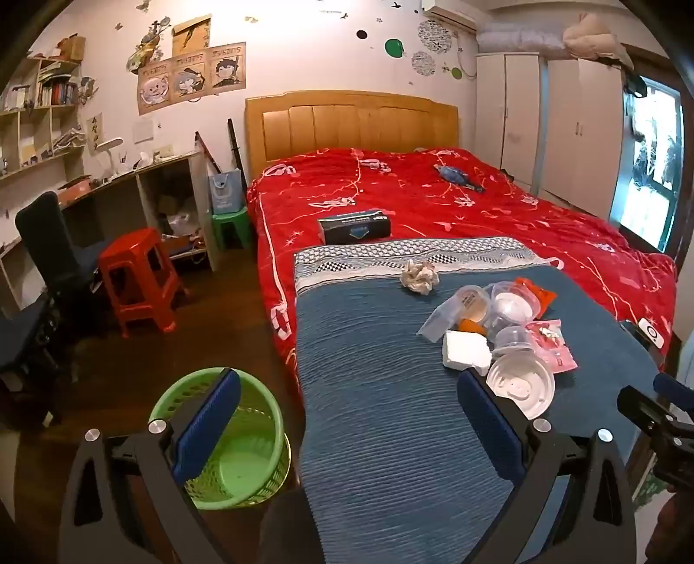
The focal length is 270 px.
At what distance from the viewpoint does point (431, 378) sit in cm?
30.0

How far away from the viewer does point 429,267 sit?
0.456m

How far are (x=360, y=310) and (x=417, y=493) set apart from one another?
0.938 feet

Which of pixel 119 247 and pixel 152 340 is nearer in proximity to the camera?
pixel 119 247

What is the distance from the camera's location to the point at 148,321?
115.1 cm

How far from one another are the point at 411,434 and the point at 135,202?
2197 millimetres

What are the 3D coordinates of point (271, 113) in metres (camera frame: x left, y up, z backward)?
(0.508, 1.236, -1.468)

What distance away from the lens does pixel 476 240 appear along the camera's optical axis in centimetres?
68.2

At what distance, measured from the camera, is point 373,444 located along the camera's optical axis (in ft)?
0.766

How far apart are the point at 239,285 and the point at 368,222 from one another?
3.386ft

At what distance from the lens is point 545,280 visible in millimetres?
511

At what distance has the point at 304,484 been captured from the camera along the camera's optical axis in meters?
0.209

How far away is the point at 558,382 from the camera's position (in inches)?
10.42

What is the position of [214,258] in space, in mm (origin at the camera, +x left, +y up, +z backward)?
(853, 232, -1569)

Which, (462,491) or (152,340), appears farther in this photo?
(152,340)

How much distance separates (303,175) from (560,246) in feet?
4.170

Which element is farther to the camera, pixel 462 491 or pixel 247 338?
pixel 247 338

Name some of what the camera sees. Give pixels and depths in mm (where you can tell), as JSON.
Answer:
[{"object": "black box", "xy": [355, 226], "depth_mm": 642}, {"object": "red duvet", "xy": [477, 208], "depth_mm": 963}, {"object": "green mesh basket", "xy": [237, 438]}, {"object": "red stool", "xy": [139, 282], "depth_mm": 964}, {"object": "round white lid", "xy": [521, 385], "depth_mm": 272}, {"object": "blue toy", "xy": [456, 176], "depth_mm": 1342}]
